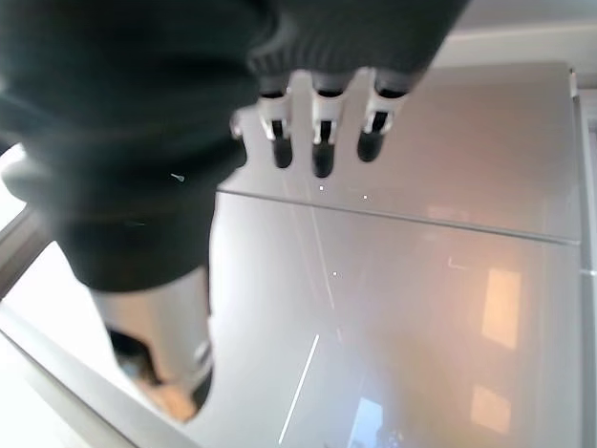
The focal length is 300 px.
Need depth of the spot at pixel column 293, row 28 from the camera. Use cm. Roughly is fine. 6 cm.
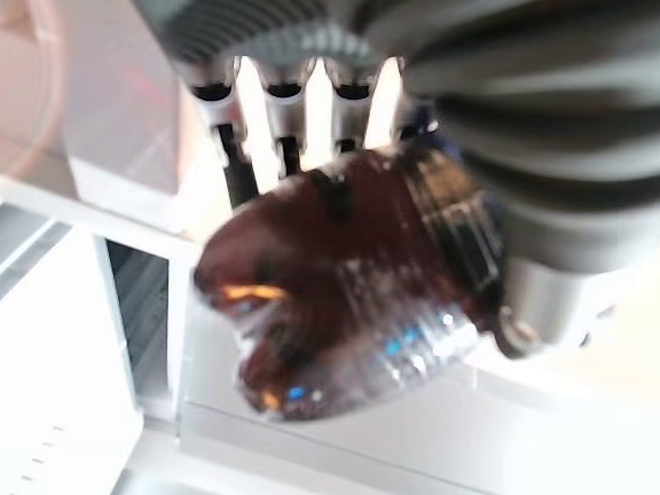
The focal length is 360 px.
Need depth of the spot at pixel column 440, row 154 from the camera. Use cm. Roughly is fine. 10 cm.
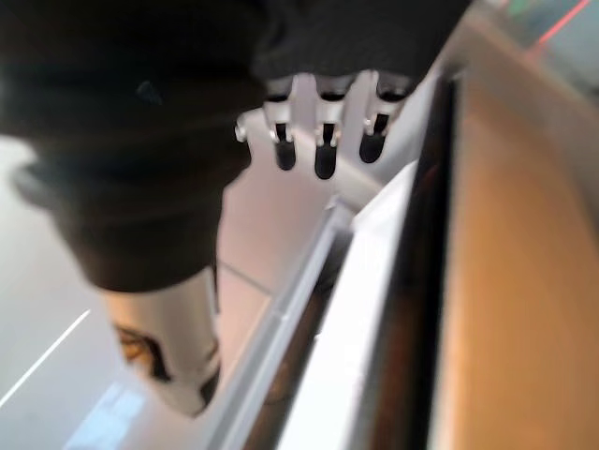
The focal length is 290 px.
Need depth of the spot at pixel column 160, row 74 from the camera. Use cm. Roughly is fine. 5 cm.
